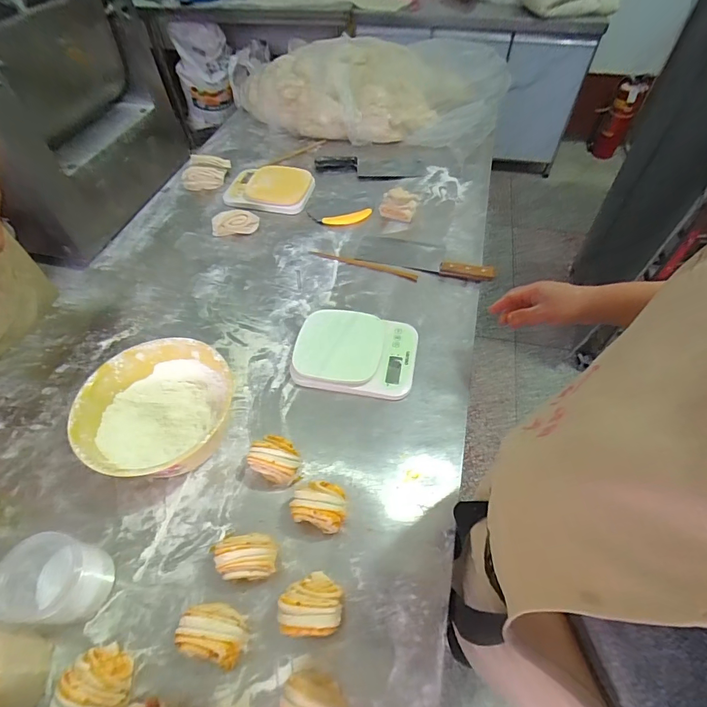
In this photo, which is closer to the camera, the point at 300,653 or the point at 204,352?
the point at 300,653

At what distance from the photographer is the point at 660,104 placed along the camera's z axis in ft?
3.971

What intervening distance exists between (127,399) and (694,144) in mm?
1598

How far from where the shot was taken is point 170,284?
0.800 metres

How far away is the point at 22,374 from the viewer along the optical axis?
0.683m

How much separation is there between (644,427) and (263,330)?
60.9 centimetres

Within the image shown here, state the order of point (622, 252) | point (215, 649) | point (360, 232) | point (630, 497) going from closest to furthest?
1. point (630, 497)
2. point (215, 649)
3. point (360, 232)
4. point (622, 252)

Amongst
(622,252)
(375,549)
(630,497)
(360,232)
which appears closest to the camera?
(630,497)

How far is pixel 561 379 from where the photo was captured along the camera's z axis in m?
1.518

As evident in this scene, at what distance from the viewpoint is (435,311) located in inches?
29.21

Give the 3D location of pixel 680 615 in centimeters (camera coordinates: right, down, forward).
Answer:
(11.9, 9.5, 14.7)

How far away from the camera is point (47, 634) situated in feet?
1.489

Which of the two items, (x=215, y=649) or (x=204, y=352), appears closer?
(x=215, y=649)

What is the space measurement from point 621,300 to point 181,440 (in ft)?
1.996

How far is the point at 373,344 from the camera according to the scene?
66.1 centimetres

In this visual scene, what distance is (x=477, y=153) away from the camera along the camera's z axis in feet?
3.549

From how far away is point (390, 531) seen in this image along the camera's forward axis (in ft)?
1.695

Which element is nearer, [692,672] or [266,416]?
[692,672]

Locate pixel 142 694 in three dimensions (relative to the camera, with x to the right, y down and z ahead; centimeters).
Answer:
(-22.2, 35.9, 42.5)

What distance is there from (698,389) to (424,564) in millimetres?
396

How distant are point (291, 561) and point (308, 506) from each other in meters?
0.075

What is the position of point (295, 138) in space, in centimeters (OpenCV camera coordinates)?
(-16.3, -61.0, 114.4)

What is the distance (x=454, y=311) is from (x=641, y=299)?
0.979ft
